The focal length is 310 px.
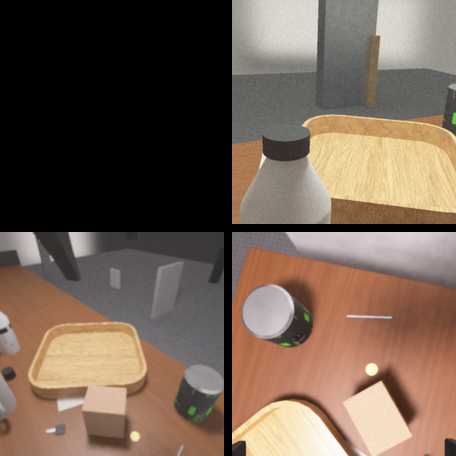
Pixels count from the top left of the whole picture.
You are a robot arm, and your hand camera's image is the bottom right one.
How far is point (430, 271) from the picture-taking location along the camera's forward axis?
27.89 inches

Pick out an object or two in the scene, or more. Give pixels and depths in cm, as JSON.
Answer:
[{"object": "can", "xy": [276, 316], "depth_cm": 40.2}, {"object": "box", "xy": [377, 419], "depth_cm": 38.5}, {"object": "coin", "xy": [371, 369], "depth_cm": 48.3}]

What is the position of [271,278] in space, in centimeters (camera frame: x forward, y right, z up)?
(52.9, -12.5, 11.3)

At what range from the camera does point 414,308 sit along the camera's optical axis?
19.18 inches

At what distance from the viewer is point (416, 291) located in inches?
19.29

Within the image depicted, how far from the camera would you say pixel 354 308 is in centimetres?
50.1

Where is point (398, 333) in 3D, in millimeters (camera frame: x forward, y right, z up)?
(486, 85, 17)

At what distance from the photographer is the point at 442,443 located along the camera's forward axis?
45.7 cm

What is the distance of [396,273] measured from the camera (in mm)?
773

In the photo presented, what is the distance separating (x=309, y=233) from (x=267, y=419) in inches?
15.86

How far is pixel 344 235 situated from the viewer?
635 millimetres

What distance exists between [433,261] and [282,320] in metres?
0.39

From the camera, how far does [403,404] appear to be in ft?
1.55
